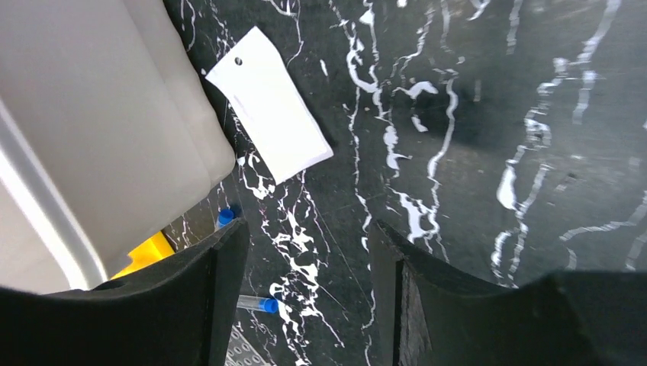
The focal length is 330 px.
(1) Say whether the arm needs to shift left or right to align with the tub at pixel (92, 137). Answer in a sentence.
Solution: To center on the tub at pixel (92, 137), the arm must translate left.
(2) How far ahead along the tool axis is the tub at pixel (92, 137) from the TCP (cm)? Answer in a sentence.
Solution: Moving straight along its axis, the tool tip reaches the level of the tub at pixel (92, 137) after 4.3 centimeters.
